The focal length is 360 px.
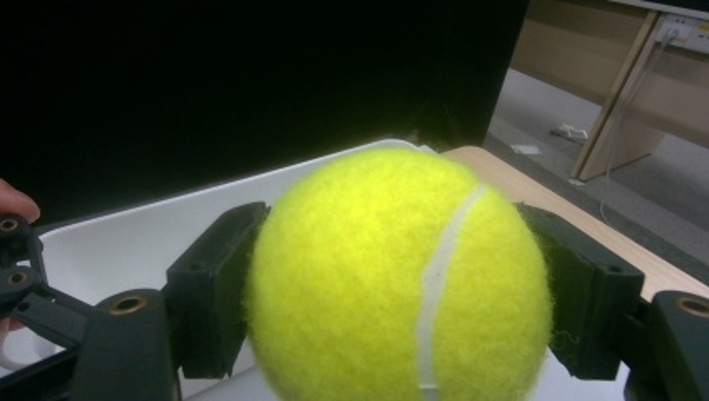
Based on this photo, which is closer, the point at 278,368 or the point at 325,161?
the point at 278,368

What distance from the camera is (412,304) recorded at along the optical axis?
0.205 ft

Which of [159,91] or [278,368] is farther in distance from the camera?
[159,91]

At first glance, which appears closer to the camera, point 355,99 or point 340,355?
point 340,355

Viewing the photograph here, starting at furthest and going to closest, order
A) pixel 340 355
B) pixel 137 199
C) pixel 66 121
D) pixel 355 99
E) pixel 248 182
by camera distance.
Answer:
pixel 355 99
pixel 137 199
pixel 66 121
pixel 248 182
pixel 340 355

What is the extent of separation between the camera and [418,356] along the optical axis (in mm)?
62

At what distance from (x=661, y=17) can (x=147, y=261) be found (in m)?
1.63

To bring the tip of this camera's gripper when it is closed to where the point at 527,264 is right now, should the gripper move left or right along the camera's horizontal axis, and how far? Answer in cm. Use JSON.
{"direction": "right", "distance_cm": 2.5}

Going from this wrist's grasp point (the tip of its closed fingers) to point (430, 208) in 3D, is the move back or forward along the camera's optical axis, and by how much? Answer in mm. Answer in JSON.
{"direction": "back", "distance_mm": 45}

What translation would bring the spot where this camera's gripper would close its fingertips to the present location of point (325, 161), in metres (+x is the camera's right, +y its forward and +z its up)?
(-0.033, 0.193, 0.039)

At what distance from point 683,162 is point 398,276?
231.5 cm

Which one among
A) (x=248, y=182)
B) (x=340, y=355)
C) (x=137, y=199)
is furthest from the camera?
(x=137, y=199)

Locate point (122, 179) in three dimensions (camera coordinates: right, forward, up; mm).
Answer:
(-708, 1108, 63)

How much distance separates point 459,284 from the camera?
0.210 feet

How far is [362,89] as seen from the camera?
1.31 m

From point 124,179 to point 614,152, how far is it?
191.7 centimetres

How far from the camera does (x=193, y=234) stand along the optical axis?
26.7 cm

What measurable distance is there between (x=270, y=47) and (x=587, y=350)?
3.690 ft

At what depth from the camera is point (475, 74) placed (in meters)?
1.30

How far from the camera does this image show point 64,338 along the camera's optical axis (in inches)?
4.58

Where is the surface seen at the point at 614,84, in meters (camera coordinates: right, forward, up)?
(0.992, 1.373, 0.441)

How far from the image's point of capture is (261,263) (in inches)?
2.89

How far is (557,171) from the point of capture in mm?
1680

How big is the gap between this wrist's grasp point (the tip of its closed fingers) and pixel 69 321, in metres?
0.11

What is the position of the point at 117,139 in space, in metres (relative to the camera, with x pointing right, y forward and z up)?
(-0.671, 1.027, 0.173)

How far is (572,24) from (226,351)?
1.85 m

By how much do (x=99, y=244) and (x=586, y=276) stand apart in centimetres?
27.1
